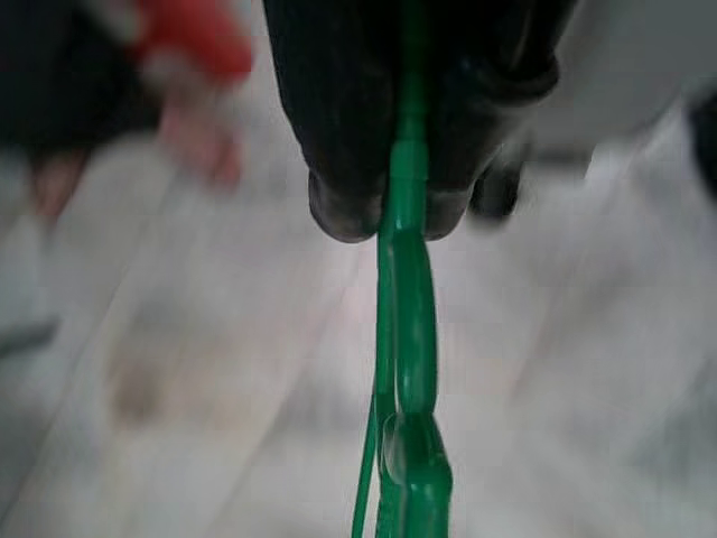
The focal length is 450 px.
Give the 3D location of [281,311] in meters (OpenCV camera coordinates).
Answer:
(-0.116, 0.049, 0.677)

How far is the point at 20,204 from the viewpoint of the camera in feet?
2.759

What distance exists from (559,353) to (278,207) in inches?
17.59

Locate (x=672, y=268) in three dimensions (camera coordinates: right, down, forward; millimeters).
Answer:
(407, -13, 575)

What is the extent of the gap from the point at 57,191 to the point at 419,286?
0.965 meters

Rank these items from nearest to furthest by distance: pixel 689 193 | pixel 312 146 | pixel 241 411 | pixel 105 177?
pixel 312 146
pixel 689 193
pixel 241 411
pixel 105 177

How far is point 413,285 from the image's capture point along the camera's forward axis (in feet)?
0.204

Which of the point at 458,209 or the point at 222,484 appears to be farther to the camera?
the point at 222,484

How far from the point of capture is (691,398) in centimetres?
57.5

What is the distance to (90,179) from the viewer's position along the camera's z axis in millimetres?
812

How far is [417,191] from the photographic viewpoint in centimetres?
6.5

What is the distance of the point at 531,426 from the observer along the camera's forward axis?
0.601 m

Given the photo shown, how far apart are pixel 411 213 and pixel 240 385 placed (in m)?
0.664

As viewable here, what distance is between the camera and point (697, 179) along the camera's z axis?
564 mm

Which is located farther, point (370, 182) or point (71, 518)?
point (71, 518)

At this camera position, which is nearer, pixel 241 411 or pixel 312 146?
pixel 312 146

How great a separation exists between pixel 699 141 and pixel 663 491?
0.453 meters

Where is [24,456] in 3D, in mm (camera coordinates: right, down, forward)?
(-615, 327, 817)

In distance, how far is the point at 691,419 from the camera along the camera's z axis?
1.889 ft

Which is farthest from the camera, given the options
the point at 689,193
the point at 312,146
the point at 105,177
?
the point at 105,177

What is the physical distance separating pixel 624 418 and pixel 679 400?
0.072 metres

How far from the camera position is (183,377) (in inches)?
27.57

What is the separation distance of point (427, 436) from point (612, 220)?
0.619 meters
